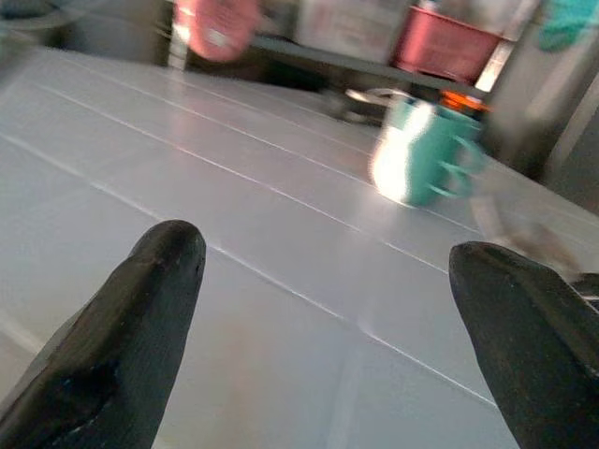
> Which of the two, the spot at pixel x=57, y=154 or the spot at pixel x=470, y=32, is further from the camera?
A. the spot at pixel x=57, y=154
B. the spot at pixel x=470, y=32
B. the spot at pixel x=470, y=32
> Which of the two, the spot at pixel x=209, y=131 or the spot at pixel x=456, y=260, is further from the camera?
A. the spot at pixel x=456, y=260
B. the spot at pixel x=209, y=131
B. the spot at pixel x=209, y=131
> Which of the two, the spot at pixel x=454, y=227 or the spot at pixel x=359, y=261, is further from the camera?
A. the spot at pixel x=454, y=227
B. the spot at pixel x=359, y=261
A. the spot at pixel x=454, y=227
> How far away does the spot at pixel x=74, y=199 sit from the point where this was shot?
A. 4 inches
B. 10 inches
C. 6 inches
B. 10 inches
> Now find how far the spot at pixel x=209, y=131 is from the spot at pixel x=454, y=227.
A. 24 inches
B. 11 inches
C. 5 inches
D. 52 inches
B. 11 inches
